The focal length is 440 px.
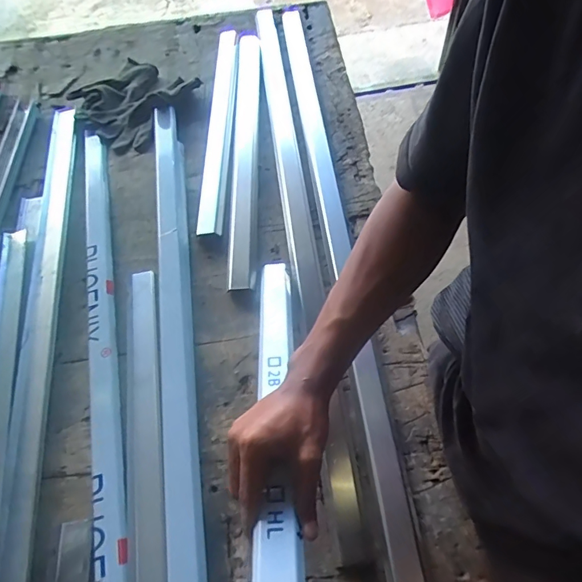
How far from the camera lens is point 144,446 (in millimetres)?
558

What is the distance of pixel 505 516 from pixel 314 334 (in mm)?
232

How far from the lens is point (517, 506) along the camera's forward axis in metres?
0.37

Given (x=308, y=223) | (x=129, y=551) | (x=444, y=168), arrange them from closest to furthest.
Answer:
(x=444, y=168) < (x=129, y=551) < (x=308, y=223)

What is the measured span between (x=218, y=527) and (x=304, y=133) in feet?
2.10

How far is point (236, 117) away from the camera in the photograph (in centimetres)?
85.0

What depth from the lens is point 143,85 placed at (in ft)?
3.00

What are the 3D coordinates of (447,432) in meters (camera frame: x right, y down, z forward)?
(0.166, 0.151, 0.472)

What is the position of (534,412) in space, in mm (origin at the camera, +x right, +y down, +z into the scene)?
(181, 90, 329)

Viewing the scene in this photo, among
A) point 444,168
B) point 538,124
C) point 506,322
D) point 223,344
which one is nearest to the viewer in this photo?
point 538,124

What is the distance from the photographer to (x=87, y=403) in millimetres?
595

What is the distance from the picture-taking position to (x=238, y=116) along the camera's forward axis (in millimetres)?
854

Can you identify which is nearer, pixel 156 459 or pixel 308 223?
pixel 156 459

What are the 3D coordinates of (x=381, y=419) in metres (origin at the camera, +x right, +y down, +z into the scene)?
(0.113, 0.161, 0.555)

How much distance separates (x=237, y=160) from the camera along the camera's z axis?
2.600ft

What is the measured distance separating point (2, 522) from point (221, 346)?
0.32m

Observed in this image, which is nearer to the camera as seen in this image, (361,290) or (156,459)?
(361,290)

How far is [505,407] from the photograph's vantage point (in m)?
0.36

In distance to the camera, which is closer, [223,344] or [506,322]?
[506,322]

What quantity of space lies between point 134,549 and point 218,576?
0.10 meters

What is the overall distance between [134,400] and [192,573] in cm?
22.0

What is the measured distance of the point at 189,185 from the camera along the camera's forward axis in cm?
77.1
